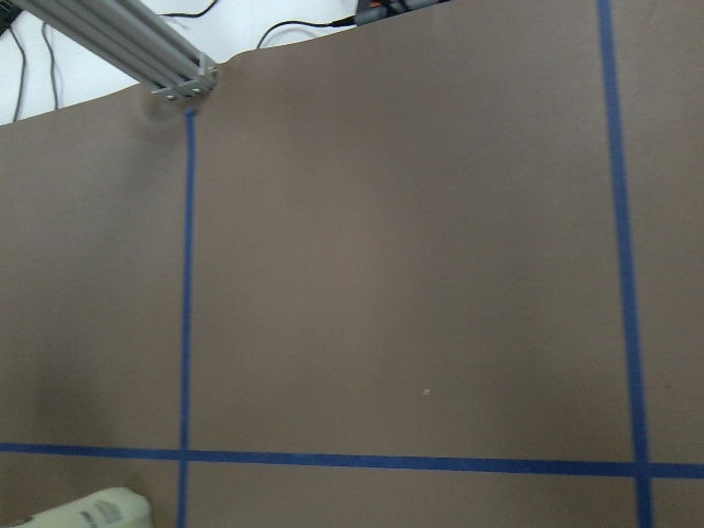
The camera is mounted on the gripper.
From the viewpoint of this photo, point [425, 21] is 0.463 m away.
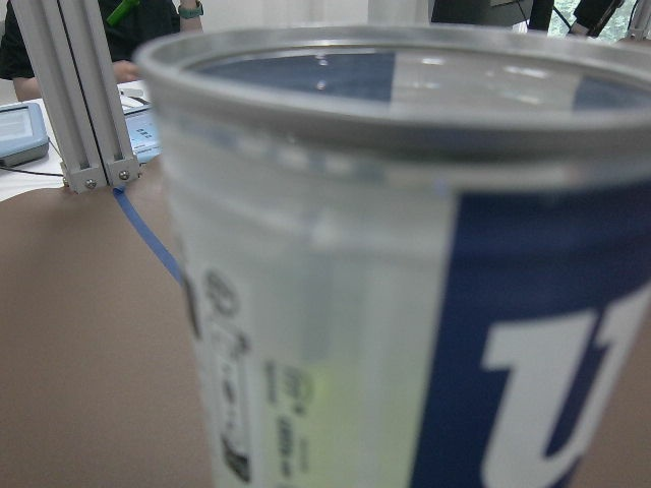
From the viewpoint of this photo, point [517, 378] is 0.135 m away.
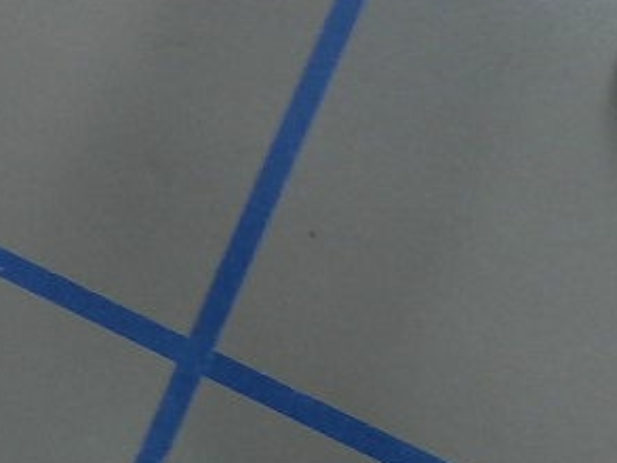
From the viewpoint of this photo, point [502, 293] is 0.341 m away.
